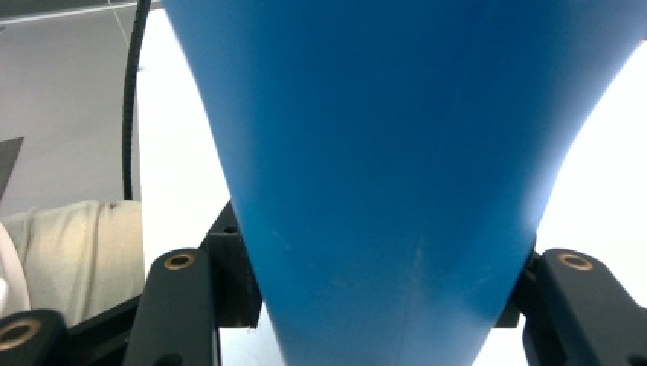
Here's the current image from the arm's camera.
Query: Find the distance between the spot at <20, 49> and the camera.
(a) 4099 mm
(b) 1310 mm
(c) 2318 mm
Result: c
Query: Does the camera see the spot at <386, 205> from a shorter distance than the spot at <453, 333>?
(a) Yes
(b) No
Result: a
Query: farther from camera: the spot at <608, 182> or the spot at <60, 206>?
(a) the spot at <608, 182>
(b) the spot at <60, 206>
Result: b
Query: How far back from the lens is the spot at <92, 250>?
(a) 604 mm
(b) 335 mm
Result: b
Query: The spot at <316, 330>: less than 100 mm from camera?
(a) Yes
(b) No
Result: a
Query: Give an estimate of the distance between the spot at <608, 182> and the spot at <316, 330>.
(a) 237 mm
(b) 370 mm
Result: a
